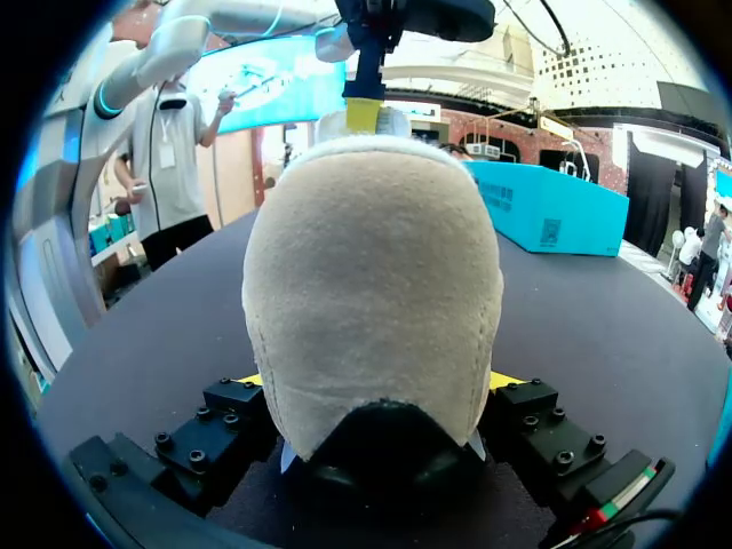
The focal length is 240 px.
the spot at pixel 248,420 distance from viewpoint - 61 millimetres
range delta the spot at pixel 288,111 minus the spot at pixel 509,308 - 879 millimetres
depth reading for the spot at pixel 533,394 - 65 millimetres
